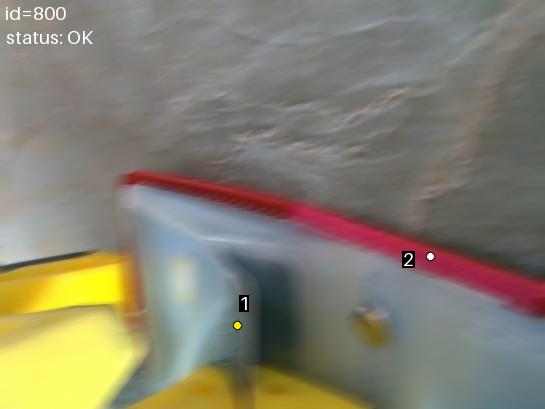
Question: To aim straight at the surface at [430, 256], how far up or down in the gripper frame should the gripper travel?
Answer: up 1.6 in

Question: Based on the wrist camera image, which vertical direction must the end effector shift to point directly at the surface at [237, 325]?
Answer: up

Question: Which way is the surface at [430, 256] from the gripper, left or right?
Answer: right

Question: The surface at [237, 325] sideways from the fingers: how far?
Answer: left 0.1 in

